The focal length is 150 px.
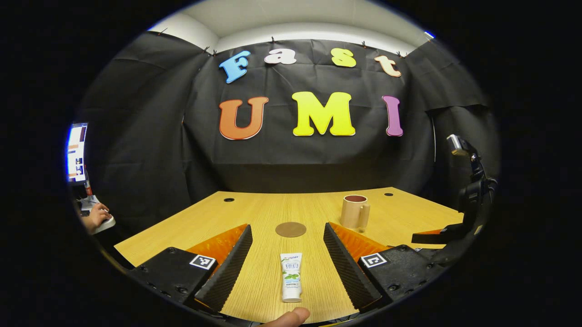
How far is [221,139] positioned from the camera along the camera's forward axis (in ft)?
2.389

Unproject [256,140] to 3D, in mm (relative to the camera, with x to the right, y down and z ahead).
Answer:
(-165, -154, 730)

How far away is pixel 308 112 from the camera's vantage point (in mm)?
720

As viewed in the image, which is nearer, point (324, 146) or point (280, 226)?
point (280, 226)

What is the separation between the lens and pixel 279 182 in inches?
29.22

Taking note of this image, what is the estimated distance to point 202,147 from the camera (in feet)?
2.338

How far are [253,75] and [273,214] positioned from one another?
2.951 ft

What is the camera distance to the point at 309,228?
1.258 ft

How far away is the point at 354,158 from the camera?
27.85 inches

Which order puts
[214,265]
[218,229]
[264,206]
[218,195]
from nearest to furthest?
[214,265] < [218,229] < [264,206] < [218,195]

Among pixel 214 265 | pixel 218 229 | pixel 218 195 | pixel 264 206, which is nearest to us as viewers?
pixel 214 265

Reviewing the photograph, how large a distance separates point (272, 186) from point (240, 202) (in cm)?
20.1

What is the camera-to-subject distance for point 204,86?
27.71 inches

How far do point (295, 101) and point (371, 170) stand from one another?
0.606 meters

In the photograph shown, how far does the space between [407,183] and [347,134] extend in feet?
1.827

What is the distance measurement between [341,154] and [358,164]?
0.379ft

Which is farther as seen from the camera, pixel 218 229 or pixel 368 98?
pixel 368 98

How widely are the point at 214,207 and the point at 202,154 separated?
379 mm

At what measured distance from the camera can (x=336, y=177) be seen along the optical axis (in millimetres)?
733

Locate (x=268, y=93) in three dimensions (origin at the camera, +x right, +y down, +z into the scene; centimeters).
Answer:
(-11.5, -47.6, 73.5)

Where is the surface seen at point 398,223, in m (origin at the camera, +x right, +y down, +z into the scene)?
(0.346, 0.203, 0.323)

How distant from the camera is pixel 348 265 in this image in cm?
6.9

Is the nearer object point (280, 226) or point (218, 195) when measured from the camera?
point (280, 226)
